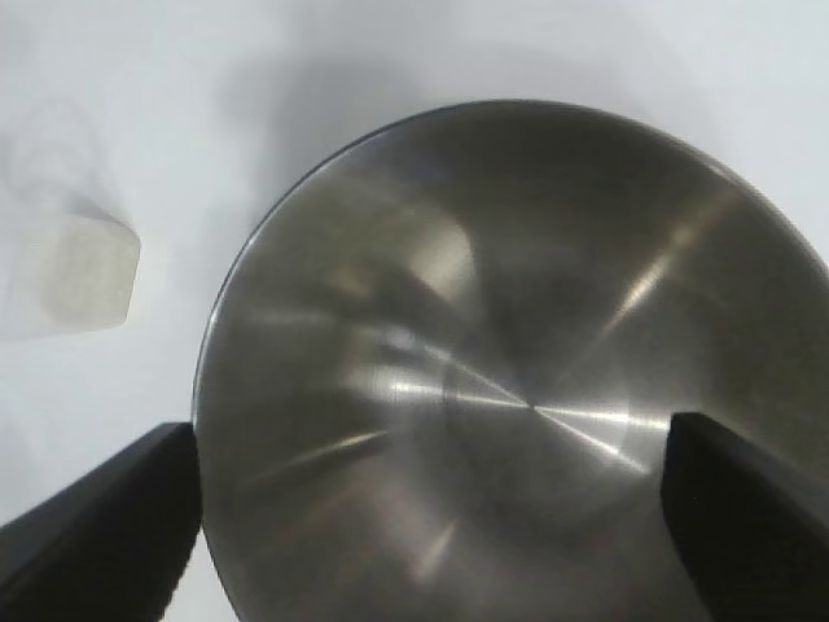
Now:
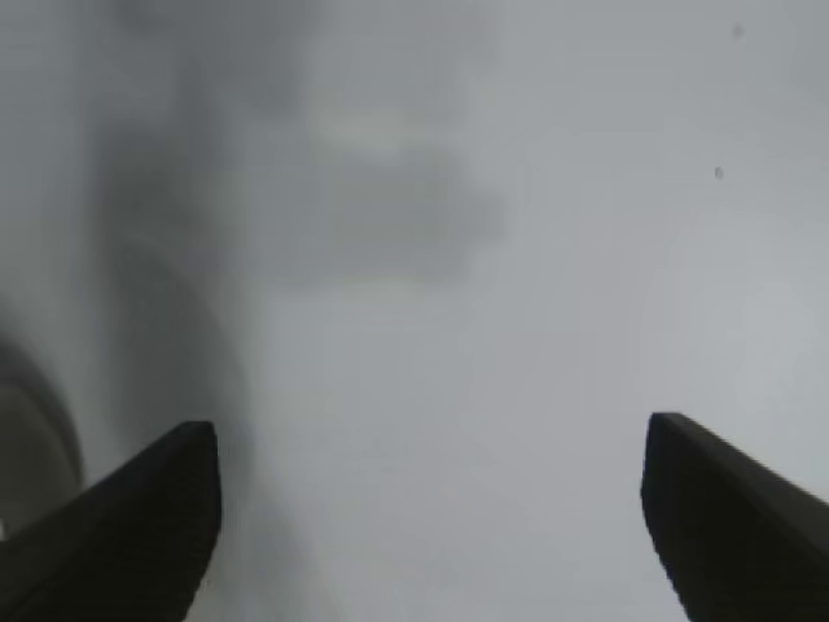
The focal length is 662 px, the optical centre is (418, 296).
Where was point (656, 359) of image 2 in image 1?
out of view
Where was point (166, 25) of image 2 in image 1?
out of view
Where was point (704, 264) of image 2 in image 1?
out of view
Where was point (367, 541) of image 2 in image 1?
out of view
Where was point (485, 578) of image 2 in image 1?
out of view
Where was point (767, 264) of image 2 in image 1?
out of view
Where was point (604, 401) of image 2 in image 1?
out of view
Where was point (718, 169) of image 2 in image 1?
out of view
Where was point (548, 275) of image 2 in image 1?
out of view
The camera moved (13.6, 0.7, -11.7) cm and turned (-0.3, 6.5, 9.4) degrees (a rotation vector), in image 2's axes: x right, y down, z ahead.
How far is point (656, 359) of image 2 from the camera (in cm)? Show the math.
Same point in image 1: out of view, so can't triangulate
Depth by eye: about 36.2 cm
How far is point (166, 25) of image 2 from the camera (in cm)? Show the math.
Same point in image 1: out of view, so can't triangulate
Depth by eye: about 38.6 cm
